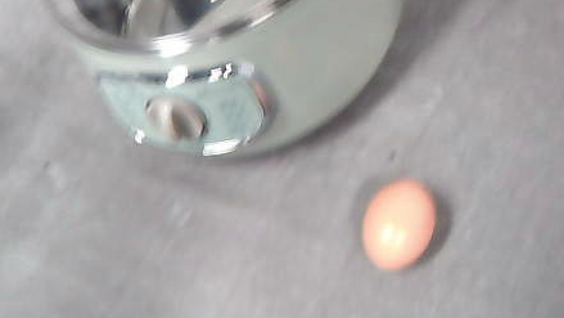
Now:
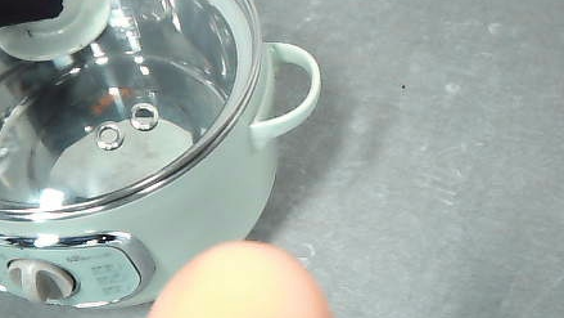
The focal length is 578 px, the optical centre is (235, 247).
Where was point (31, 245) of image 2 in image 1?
[165, 82]
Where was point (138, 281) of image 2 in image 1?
[262, 117]
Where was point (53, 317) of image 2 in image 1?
[188, 171]
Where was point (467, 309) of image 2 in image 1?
out of view
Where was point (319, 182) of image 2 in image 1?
[448, 25]
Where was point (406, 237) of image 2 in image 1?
[545, 73]
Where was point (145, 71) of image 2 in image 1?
out of view
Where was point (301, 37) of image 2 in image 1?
out of view
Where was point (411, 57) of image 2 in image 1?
out of view
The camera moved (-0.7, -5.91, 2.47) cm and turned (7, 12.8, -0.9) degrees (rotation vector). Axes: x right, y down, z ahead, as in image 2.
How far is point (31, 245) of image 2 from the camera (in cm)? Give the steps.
In image 1: (165, 82)
Lens distortion: small
With the camera's turn undone = (165, 82) rotated by (-7, -12.8, 0.9) degrees = (34, 148)
Shift in y = 148 - 245 = -97 px
Pixels from centre = 148 - 247 = -99 px
Depth = (focal length * move down - pixels from centre * move ahead) / shift = (578 * (-5.91) - (-99) * 2.47) / (-97) = (-3415.98 - (-244.53)) / (-97) = -3171.45 / (-97) = 32.7 cm
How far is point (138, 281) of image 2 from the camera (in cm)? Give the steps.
In image 1: (262, 117)
Lens distortion: small
With the camera's turn undone = (262, 117) rotated by (-7, -12.8, 0.9) degrees = (134, 188)
Shift in y = 188 - 281 = -93 px
Pixels from centre = 188 - 247 = -59 px
Depth = (focal length * move down - pixels from centre * move ahead) / shift = (578 * (-5.91) - (-59) * 2.47) / (-93) = (-3415.98 - (-145.73)) / (-93) = -3270.25 / (-93) = 35.2 cm
